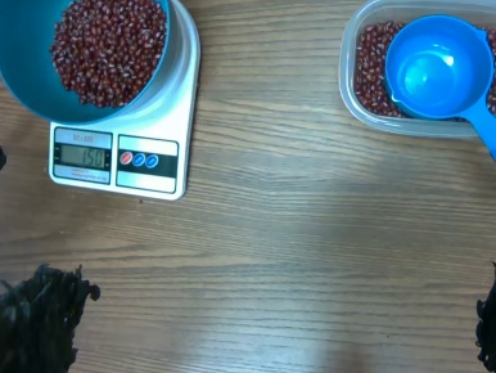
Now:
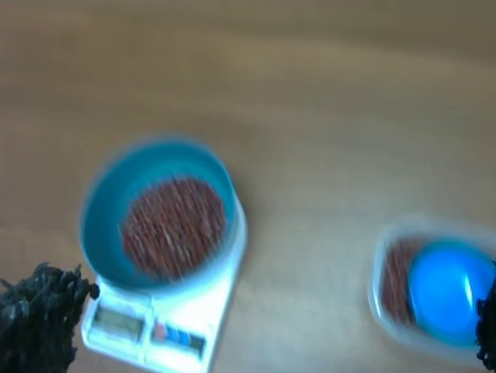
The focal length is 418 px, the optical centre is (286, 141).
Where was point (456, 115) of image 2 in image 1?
out of view
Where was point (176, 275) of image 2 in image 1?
[125, 97]
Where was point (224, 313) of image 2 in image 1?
[188, 127]
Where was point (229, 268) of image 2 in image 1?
[184, 80]
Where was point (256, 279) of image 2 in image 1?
[217, 87]
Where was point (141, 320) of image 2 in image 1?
[105, 149]
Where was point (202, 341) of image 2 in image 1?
[171, 158]
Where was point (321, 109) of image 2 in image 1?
out of view
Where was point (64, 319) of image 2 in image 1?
on the gripper
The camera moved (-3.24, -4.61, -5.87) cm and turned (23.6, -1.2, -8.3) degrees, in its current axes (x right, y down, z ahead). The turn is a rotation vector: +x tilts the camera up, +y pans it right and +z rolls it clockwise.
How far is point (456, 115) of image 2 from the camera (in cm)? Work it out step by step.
Same point in image 1: out of view, so can't triangulate
Estimated depth ≈ 55.5 cm
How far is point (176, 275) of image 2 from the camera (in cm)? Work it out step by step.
Same point in image 1: (125, 97)
Lens distortion: small
With the camera's turn undone = (125, 97) rotated by (-23.6, 1.2, 8.3) degrees = (126, 249)
Parallax in x = 126 − 176 = -50 px
Pixels from centre = 126 − 286 = -160 px
Depth = (focal length × move right − pixels from centre × move ahead) / parallax = (418 × (-3.24) − (-160) × (-5.87)) / (-50) = (-1354.32 − 939.2) / (-50) = -2293.52 / (-50) = 45.9 cm
